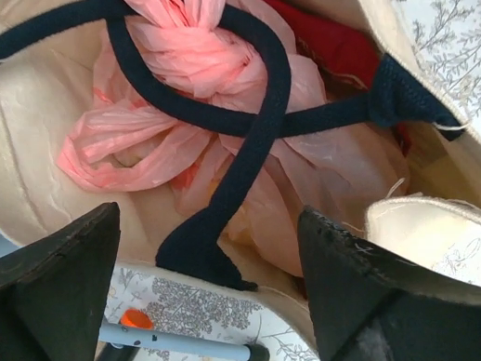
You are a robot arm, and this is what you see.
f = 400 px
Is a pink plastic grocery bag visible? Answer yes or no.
yes
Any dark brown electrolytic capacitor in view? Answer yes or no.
no
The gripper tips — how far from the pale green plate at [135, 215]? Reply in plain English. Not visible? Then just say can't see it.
can't see it
